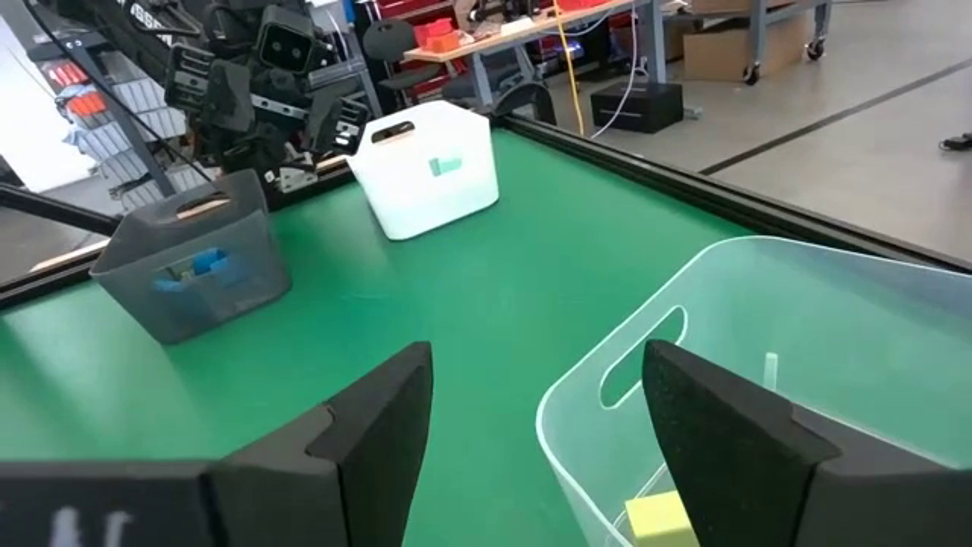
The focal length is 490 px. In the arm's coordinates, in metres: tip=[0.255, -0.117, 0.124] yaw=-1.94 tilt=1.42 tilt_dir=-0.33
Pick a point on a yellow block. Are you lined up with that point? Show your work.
Yellow block: pixel (656, 511)
Spot straight below the gripper: (570, 507)
Gap right in the picture ≈ 0.030 m
Gap up in the picture ≈ 0.032 m
Picture right, in the arm's axes = (cos(yaw), sin(yaw)) = (cos(-1.94), sin(-1.94)) = (-0.361, -0.933)
Picture up, in the arm's axes = (-sin(yaw), cos(yaw)) = (0.933, -0.361)
Move = gap right · picture right + gap up · picture up = 0.030 · (-0.361, -0.933) + 0.032 · (0.933, -0.361) = (0.019, -0.040) m
Target = tip + move = (0.255, -0.117) + (0.019, -0.040) = (0.274, -0.157) m
Distance to move = √(0.019² + (-0.040)²) = 0.044 m
Lined up (within 0.02 m)? 0.044 ≥ 0.02, so no
